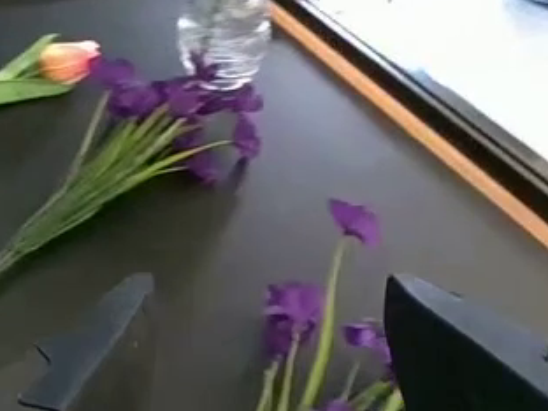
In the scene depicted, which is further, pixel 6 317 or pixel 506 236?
pixel 506 236

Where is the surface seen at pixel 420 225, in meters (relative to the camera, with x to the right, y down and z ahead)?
(0.100, 0.014, 0.400)

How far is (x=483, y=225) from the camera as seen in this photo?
1.348 feet

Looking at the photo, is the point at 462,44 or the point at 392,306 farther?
the point at 462,44

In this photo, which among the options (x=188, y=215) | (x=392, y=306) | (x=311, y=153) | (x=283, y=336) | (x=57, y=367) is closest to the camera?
(x=57, y=367)

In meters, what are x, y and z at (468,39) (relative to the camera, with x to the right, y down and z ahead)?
(0.869, -0.749, 2.629)

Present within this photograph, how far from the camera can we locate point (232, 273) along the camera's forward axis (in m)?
0.342

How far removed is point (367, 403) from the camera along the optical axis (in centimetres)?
25.9

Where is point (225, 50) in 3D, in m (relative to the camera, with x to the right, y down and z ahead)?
(-0.038, -0.121, 0.443)

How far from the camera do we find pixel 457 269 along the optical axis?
375 mm

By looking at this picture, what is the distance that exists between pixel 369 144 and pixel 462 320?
1.248 ft

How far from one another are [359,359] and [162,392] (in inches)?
4.22

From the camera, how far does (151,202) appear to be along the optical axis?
374mm

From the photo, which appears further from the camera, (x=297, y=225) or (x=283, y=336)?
(x=297, y=225)

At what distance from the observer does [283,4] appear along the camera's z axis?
61.7 cm

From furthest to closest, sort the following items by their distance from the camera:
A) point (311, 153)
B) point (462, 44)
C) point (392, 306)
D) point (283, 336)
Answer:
point (462, 44)
point (311, 153)
point (283, 336)
point (392, 306)

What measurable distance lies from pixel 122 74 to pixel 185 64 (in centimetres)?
10.8

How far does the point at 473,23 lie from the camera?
2.758 meters

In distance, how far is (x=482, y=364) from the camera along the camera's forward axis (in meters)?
0.075

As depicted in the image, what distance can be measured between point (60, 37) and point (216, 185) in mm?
238

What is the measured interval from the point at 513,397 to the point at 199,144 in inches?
13.44

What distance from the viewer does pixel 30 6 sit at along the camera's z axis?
544 millimetres

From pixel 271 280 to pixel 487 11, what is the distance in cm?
292.0
